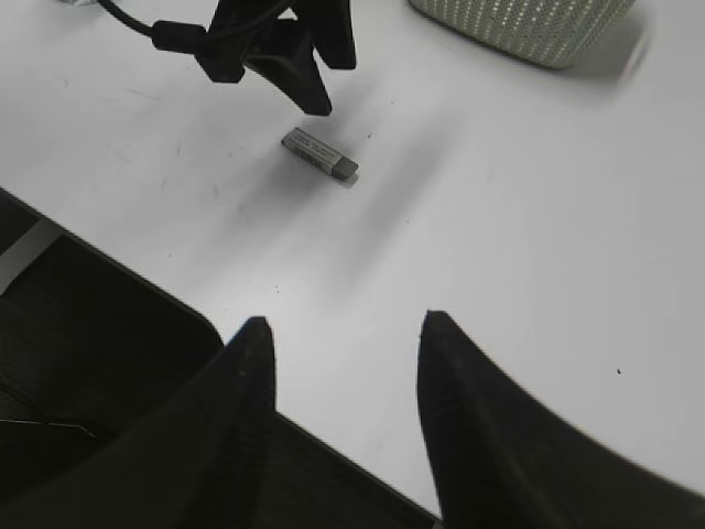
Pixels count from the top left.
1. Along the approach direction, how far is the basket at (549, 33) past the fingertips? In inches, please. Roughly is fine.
14 in
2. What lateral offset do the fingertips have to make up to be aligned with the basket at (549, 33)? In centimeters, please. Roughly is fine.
17 cm to the right
